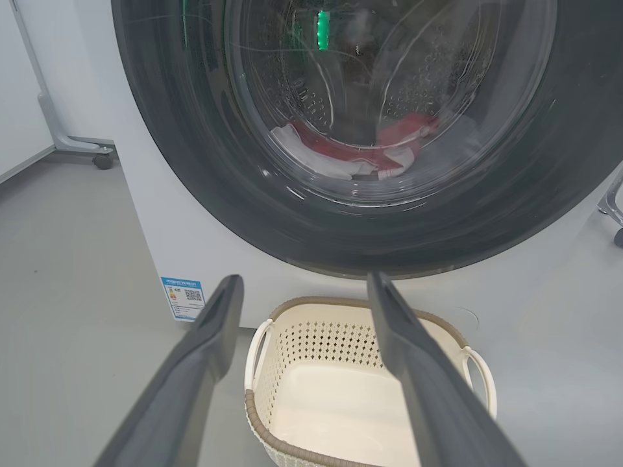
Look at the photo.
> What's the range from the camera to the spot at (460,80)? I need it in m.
0.315 meters
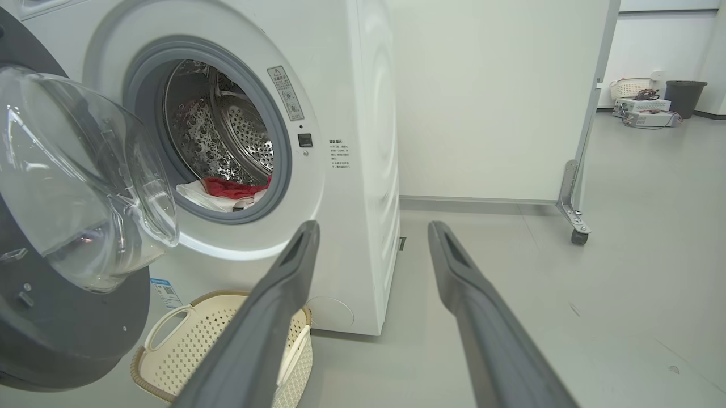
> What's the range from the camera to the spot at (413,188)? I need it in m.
1.023 meters
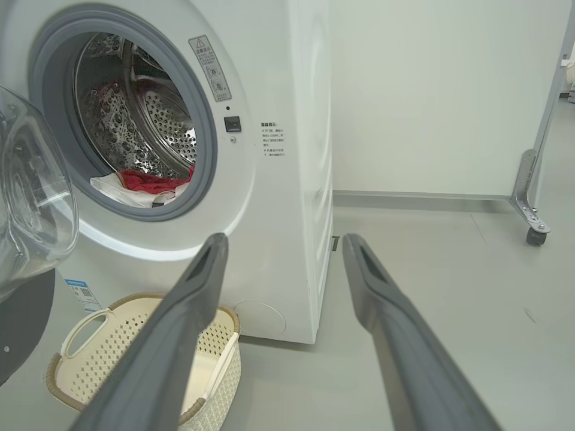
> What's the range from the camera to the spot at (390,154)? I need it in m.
0.922 meters
